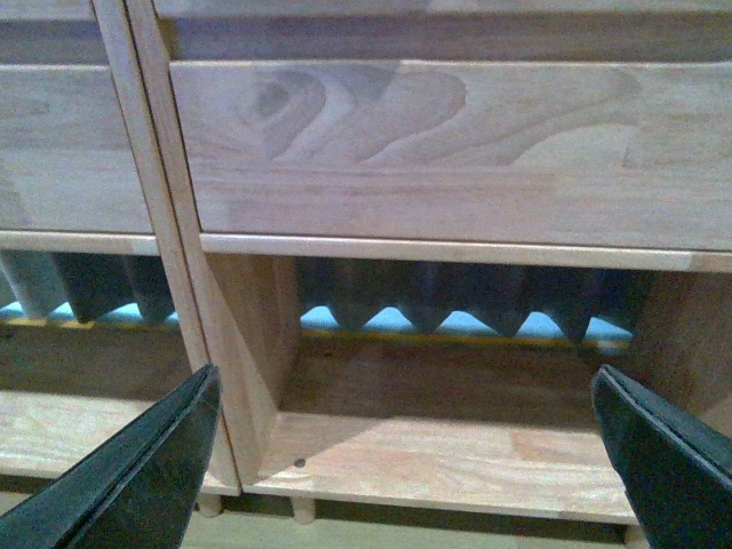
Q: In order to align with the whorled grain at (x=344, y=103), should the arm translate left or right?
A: left
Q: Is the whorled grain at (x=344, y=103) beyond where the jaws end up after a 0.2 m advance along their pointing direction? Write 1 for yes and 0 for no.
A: 1
